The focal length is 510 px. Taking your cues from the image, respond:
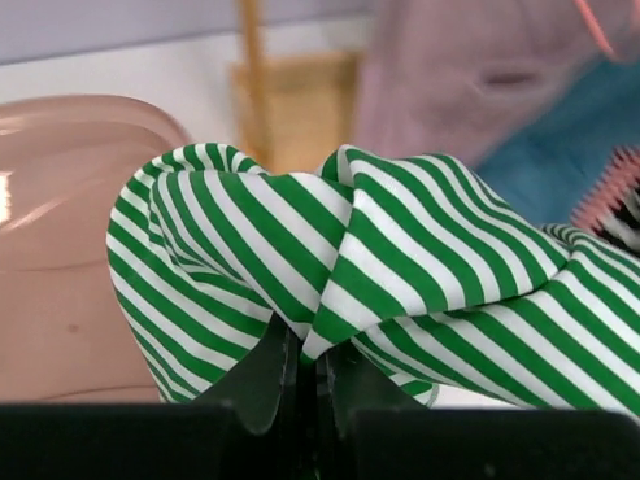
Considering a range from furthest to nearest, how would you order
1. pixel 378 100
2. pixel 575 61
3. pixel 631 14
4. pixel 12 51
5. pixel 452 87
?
pixel 12 51 > pixel 378 100 > pixel 452 87 > pixel 575 61 > pixel 631 14

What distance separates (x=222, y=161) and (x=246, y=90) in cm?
46.9

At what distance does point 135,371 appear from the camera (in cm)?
51.6

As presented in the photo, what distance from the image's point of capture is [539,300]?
5.74 inches

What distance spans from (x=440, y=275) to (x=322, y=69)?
56.7cm

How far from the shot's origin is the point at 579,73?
418 millimetres

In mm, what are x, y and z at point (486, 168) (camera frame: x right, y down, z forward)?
(180, -78, 550)

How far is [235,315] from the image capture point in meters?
0.15

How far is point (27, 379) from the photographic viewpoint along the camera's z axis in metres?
0.51

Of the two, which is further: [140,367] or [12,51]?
[12,51]

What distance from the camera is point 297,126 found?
0.65 m

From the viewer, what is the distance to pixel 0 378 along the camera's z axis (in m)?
0.51

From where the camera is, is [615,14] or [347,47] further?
[347,47]

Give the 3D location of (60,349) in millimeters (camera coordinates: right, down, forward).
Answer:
(-272, 115, 524)

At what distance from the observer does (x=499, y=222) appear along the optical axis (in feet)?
0.52

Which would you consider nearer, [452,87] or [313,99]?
[452,87]

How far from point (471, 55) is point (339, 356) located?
0.43 meters

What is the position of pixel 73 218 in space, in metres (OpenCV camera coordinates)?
(-0.283, -0.024, 0.577)

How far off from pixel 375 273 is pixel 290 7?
2.191 ft

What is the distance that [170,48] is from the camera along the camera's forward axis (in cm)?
70.1

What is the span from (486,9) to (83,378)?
1.694 feet

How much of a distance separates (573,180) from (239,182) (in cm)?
50.0

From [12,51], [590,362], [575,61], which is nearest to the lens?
[590,362]
